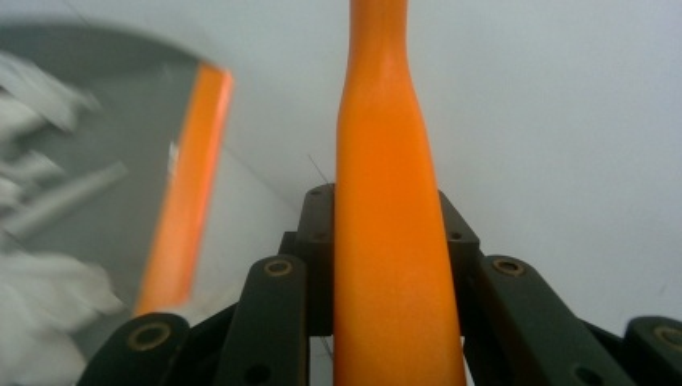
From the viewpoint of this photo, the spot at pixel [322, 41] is 21.0 cm away.
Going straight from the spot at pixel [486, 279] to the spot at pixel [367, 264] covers 2.4 cm.
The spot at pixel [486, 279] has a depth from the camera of 6.9 cm.
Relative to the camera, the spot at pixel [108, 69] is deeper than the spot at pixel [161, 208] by 3.0 cm.
